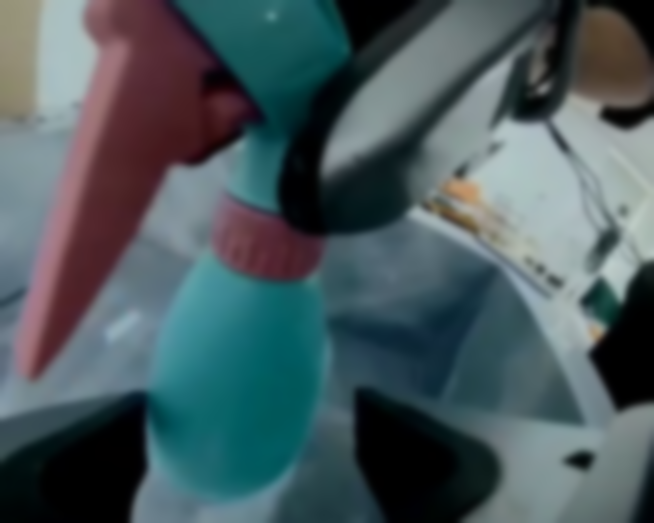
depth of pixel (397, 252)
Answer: Approximately 216 mm.
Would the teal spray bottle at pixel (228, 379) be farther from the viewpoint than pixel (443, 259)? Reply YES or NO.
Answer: NO.
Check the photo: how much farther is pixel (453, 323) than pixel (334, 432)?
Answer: Approximately 58 mm.
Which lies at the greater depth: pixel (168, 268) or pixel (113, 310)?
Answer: Pixel (168, 268).
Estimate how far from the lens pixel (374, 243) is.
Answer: Approximately 217 mm.
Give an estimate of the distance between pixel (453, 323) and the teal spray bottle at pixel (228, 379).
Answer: Approximately 229 mm.
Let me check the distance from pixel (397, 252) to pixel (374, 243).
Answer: Approximately 19 mm.
